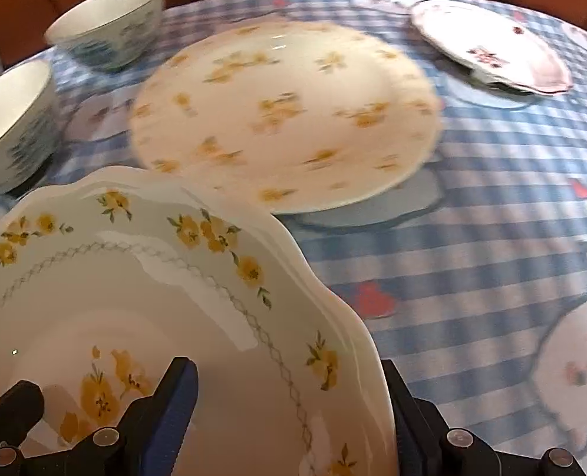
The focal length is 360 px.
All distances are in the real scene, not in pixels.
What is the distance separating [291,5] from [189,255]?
37.8cm

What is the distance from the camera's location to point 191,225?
4.72 inches

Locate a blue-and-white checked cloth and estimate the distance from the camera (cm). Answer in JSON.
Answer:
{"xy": [520, 236], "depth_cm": 20.4}

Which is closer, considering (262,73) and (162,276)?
(162,276)

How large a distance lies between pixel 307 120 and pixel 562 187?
8.08 inches

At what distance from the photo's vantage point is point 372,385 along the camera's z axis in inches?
3.41

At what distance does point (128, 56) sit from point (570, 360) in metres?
0.425

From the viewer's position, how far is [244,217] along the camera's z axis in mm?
112

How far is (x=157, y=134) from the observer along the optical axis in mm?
209

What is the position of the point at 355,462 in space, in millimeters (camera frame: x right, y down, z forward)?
(17, 59, 82)

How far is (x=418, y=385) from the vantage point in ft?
0.532

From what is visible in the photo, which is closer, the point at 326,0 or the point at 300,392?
the point at 300,392

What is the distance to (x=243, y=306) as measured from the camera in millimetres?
117

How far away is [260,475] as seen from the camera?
0.101m

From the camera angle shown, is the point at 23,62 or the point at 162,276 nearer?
the point at 162,276

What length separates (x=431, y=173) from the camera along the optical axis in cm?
22.9

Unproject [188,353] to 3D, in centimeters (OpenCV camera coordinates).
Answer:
(-3.8, 4.1, 12.2)

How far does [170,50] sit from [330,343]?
35.0 cm
